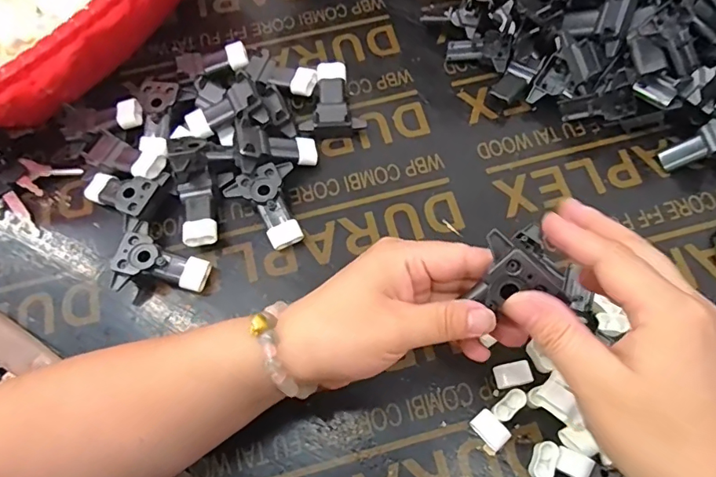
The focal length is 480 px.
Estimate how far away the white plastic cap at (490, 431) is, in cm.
33.5
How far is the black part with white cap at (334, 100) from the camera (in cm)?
42.8
